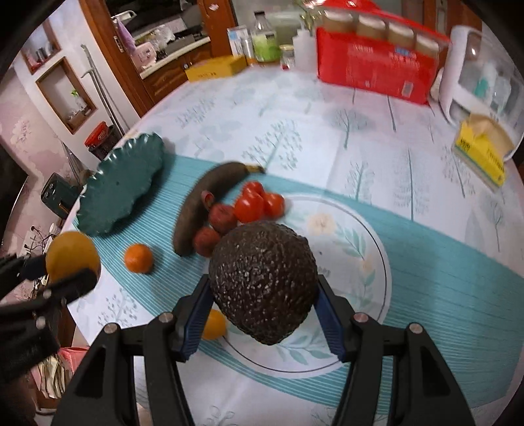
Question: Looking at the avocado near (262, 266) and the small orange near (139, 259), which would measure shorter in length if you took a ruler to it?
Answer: The small orange

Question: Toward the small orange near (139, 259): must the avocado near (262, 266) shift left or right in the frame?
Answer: Left

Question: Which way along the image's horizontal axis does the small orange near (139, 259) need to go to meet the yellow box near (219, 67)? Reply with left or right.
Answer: Right

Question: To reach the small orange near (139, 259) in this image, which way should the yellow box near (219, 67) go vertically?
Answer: Down

